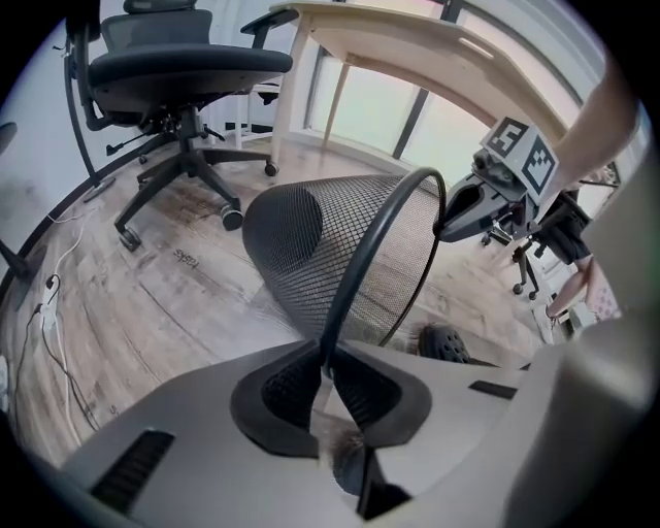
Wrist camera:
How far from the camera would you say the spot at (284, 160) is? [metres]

Approximately 0.817 m.

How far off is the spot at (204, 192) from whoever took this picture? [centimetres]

Approximately 50.0 cm.

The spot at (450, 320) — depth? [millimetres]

Approximately 379 mm.

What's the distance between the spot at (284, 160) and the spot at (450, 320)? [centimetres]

Approximately 110.2 cm.

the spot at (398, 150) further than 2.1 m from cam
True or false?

False.

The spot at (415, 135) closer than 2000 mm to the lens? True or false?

True.

